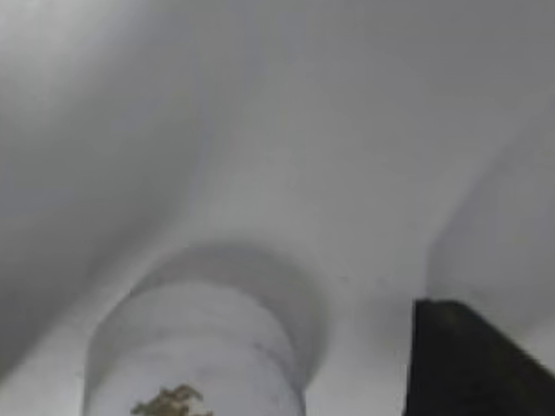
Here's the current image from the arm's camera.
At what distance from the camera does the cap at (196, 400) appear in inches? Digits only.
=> 4.2
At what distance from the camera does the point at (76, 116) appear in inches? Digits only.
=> 4.0
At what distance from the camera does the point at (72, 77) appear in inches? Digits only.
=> 4.0
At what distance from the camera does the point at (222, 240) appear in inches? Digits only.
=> 4.4
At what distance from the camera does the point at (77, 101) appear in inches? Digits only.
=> 4.0
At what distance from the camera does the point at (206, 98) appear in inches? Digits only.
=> 4.1
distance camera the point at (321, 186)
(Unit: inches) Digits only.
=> 4.3
